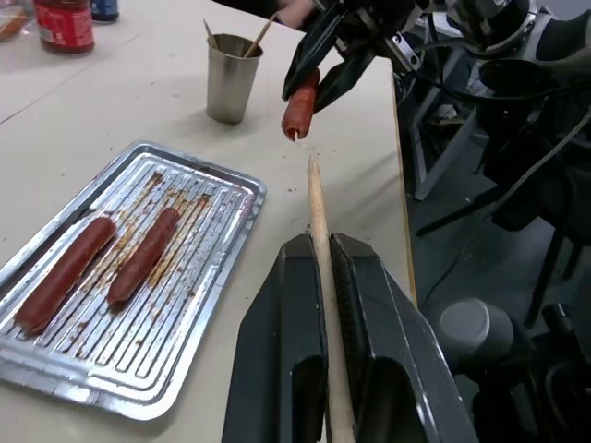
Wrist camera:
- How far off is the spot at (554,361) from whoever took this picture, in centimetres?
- 36.6 cm
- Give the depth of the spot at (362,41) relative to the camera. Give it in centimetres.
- 27.6 cm
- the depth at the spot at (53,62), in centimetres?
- 45.8 cm
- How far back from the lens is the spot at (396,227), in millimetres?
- 390 mm
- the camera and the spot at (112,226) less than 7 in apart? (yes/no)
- no
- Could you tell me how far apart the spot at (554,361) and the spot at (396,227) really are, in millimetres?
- 209 mm
